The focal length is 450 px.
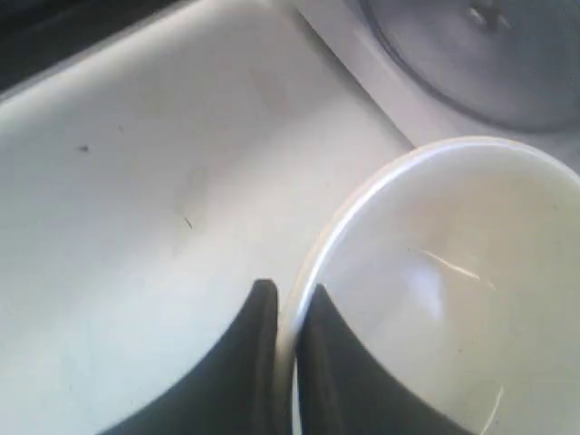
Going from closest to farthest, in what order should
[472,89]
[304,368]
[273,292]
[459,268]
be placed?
1. [304,368]
2. [273,292]
3. [459,268]
4. [472,89]

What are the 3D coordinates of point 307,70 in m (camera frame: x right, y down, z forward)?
(0.015, -0.101, 0.349)

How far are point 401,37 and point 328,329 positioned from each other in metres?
0.248

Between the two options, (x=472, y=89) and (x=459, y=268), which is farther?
(x=472, y=89)

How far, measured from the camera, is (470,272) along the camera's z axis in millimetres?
173

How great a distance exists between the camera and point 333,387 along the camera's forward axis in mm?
72

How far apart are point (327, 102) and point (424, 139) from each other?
8.1cm

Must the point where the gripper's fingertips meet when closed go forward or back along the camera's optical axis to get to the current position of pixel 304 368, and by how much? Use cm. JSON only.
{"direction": "back", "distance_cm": 3.5}

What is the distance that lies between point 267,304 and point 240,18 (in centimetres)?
31.2

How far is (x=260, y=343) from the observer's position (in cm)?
8.5

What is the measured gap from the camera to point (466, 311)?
17.2cm

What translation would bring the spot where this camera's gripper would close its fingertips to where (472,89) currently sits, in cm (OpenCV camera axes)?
(11.1, -9.8, 15.1)

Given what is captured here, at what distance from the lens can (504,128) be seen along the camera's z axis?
0.266 meters

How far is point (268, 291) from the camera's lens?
4.29 inches

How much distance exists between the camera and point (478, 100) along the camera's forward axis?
27.1 centimetres

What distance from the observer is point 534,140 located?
0.837 feet

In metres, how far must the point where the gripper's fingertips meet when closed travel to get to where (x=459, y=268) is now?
0.085

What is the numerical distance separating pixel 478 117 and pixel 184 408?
26.3 cm

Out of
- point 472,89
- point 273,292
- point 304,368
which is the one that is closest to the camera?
point 304,368

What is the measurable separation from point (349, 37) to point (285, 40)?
6.2 cm

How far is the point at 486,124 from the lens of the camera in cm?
27.5

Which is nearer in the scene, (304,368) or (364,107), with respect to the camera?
(304,368)

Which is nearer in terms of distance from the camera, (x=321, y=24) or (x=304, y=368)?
(x=304, y=368)

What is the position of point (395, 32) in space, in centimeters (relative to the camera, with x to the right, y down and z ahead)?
(7.0, -10.9, 29.3)

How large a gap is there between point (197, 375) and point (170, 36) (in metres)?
0.317

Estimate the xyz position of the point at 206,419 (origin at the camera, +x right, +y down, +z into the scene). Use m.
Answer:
(-0.011, 0.030, 0.061)
